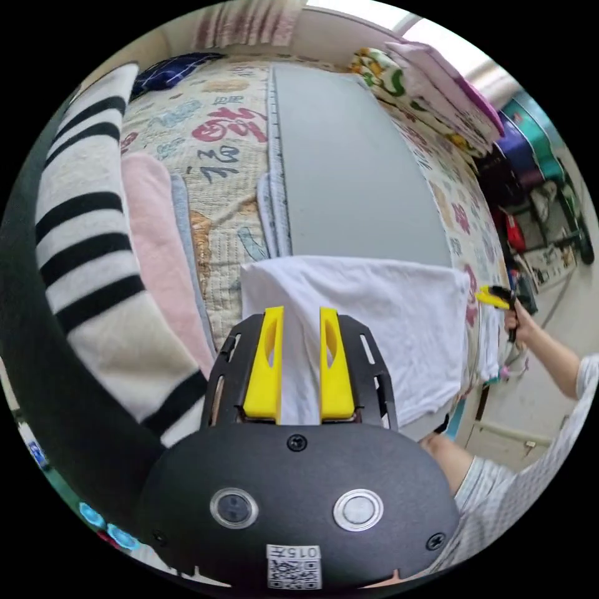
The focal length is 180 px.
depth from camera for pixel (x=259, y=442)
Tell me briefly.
1.8 in from the camera.
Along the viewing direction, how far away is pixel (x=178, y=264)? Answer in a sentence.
The depth is 6.6 in.
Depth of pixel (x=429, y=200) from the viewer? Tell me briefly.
16.7 in.
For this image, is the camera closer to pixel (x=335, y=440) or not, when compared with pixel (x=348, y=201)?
Yes
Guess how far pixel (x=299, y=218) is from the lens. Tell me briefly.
Around 12.0 in.
